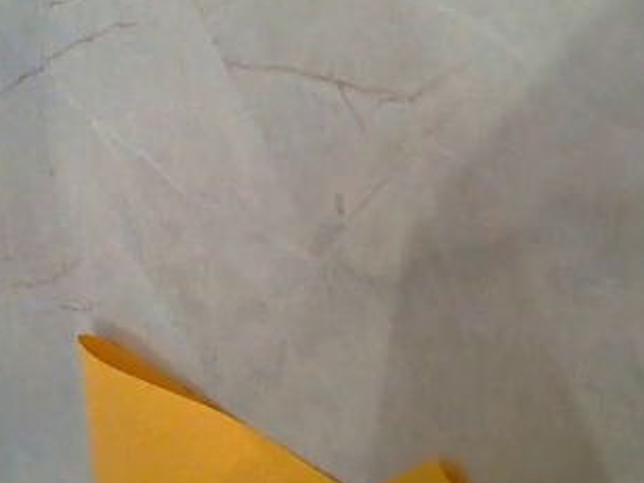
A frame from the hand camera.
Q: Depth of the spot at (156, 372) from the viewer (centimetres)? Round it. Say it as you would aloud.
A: twelve centimetres
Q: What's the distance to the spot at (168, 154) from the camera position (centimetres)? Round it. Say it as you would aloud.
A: ten centimetres
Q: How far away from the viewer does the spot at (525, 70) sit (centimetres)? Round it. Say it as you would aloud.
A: seven centimetres
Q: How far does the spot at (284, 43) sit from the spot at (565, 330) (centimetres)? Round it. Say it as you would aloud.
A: four centimetres
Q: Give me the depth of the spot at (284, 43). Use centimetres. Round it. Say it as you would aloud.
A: eight centimetres
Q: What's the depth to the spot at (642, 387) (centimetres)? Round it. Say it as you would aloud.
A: six centimetres
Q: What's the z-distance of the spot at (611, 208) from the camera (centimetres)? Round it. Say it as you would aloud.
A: six centimetres
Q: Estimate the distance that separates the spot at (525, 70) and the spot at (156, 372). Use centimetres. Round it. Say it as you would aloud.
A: seven centimetres
